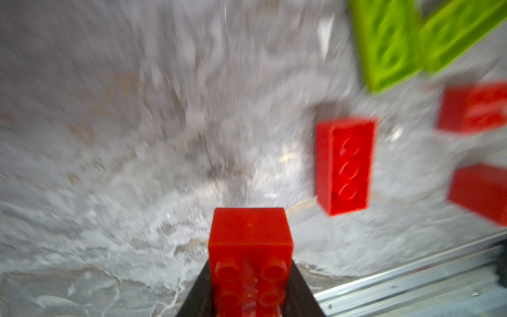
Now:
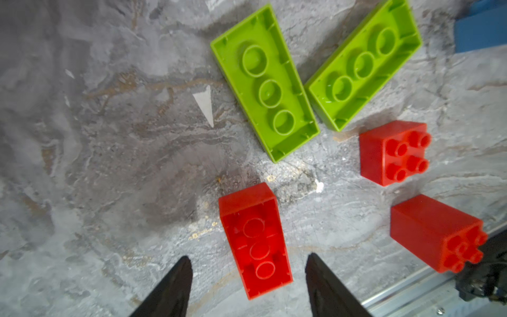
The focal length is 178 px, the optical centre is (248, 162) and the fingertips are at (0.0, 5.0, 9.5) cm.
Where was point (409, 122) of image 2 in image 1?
[494, 81]
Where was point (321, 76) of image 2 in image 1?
[430, 21]
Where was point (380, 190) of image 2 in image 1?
[449, 149]
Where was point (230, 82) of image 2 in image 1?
[357, 11]
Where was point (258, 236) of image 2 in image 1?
[351, 156]
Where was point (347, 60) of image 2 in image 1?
[455, 10]
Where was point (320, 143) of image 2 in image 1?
[407, 91]
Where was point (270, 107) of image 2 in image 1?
[383, 43]
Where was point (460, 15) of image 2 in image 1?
out of view
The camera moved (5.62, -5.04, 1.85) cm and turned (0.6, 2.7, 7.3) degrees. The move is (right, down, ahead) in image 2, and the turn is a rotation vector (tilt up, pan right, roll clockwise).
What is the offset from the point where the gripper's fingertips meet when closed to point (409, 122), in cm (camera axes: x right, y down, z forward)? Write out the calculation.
Same point in image 1: (494, 81)
Lens distortion: small
Corrected for the turn = (494, 81) rotated by (-0.6, -2.7, -7.3) degrees = (459, 60)
Parallax in y = 60 - 122 = -62 px
Pixels from centre = 60 - 162 = -102 px
Depth = (focal length · move down - pixels from centre · move ahead) / parallax = (178 · (-5.04) - (-102) · 1.85) / (-62) = (-897.12 - (-188.7)) / (-62) = -708.42 / (-62) = 11.4 cm
Right of the camera ≈ 10.4 cm
Down from the camera ≈ -2.4 cm
Offset = (right, down, depth) - fingertips = (10.4, -2.4, 11.4) - (0.0, 5.0, 9.5) = (10.4, -7.4, 1.9) cm
Between the fingers? no
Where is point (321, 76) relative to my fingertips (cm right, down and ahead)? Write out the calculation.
Same point in image 1: (430, 21)
Lens distortion: small
Corrected for the turn = (430, 21) rotated by (-0.6, -2.7, -7.3) degrees = (394, 10)
Parallax in x = 394 - 321 = 73 px
Pixels from centre = 394 - 248 = 146 px
Depth = (focal length · move right - pixels from centre · move ahead) / parallax = (178 · 5.62 - 146 · 1.85) / 73 = (1000.36 - 270.1) / 73 = 730.26 / 73 = 10.0 cm
Right of the camera ≈ 4.1 cm
Down from the camera ≈ -4.5 cm
Offset = (right, down, depth) - fingertips = (4.1, -4.5, 10.0) - (0.0, 5.0, 9.5) = (4.1, -9.5, 0.5) cm
Between the fingers? no
